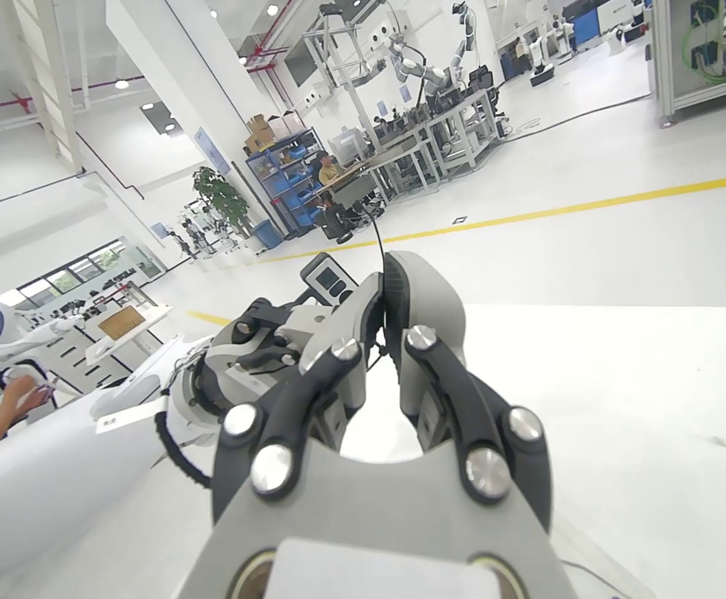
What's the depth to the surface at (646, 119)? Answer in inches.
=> Along the camera's viewing axis, the surface at (646, 119) is 85.4 inches out.
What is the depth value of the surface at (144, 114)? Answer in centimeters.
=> The surface at (144, 114) sits 596.5 centimeters from the camera.
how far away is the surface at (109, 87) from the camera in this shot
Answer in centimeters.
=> The z-distance from the camera to the surface at (109, 87) is 555.2 centimeters.
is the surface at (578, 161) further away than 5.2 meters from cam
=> Nope.
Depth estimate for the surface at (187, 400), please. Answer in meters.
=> Looking through the camera, the surface at (187, 400) is about 0.220 meters away.
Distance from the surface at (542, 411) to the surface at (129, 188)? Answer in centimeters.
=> Straight-line distance, the surface at (129, 188) to the surface at (542, 411): 824.9 centimeters.
